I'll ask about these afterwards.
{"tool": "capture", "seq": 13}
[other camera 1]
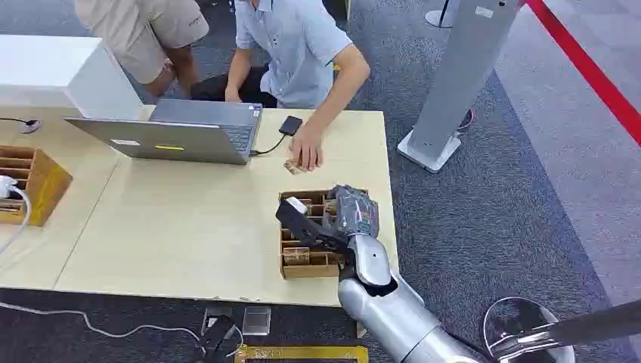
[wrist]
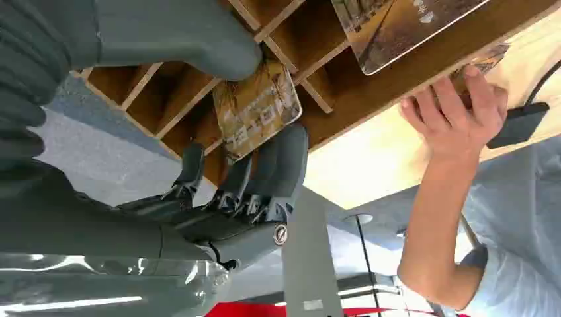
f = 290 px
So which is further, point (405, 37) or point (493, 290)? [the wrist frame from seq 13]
Point (493, 290) sits farther back.
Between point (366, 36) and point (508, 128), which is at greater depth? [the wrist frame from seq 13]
My answer is point (508, 128).
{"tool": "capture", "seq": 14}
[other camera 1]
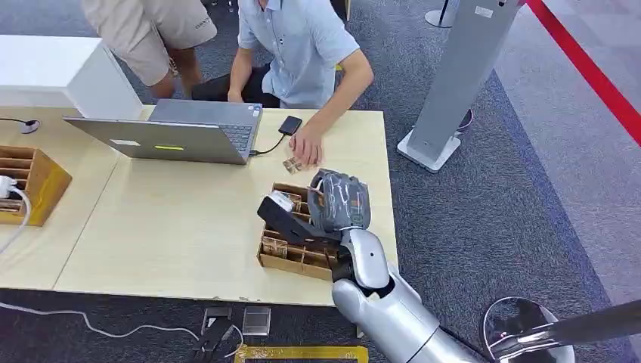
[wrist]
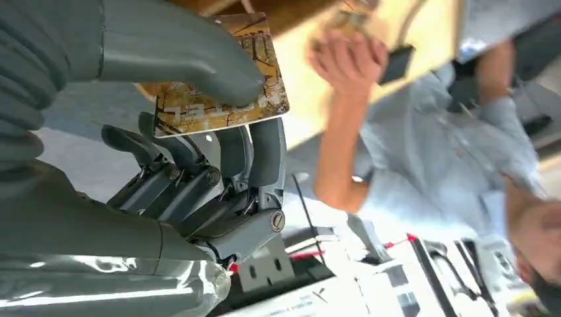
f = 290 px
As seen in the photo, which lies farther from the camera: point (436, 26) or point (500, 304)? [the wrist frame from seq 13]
Point (500, 304) is further away.
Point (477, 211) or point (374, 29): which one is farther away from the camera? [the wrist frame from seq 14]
Looks like point (477, 211).
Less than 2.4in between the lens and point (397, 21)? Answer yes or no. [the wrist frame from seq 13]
no
